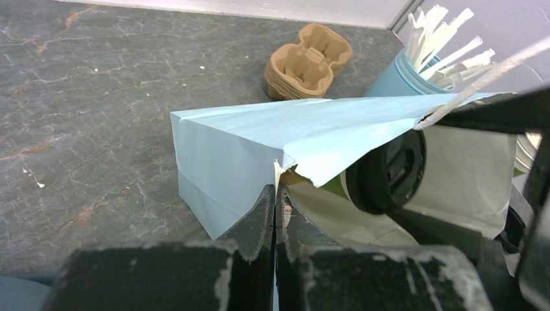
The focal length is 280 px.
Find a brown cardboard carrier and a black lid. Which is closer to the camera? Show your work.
Brown cardboard carrier: pixel (308, 61), depth ~ 49.4 cm
Black lid: pixel (384, 174), depth ~ 19.8 cm
Compare the depths: 19.8 < 49.4
Answer: black lid
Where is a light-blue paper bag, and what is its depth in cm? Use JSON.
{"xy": [239, 142], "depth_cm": 17.5}
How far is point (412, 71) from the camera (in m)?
0.436
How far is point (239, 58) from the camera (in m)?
0.533
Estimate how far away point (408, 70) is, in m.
0.441
